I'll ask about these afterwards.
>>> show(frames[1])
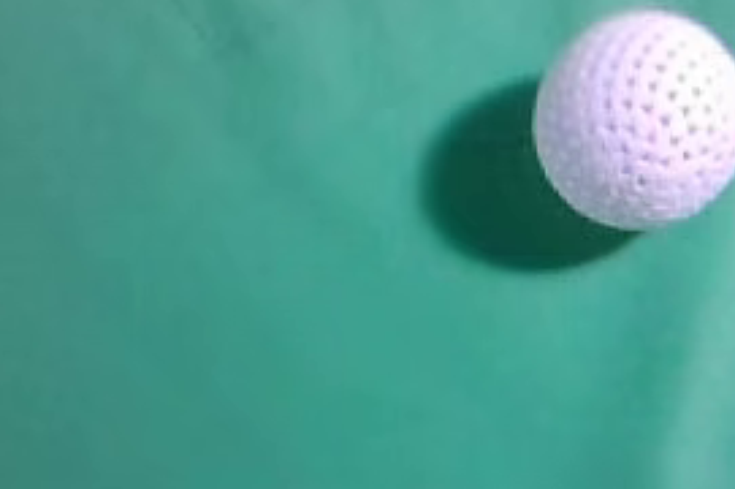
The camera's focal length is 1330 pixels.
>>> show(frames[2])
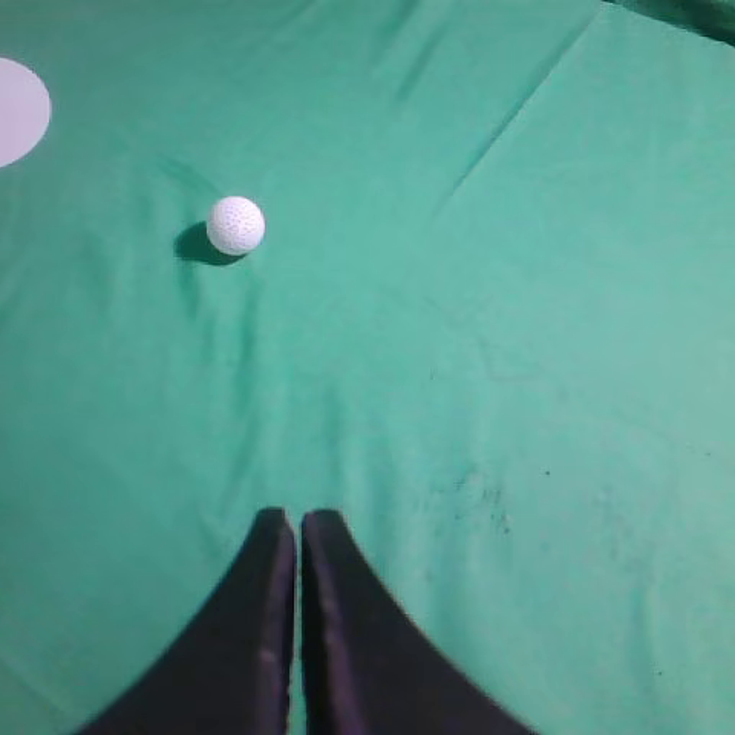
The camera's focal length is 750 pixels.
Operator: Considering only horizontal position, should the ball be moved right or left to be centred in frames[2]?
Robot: right
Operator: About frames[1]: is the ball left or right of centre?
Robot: right
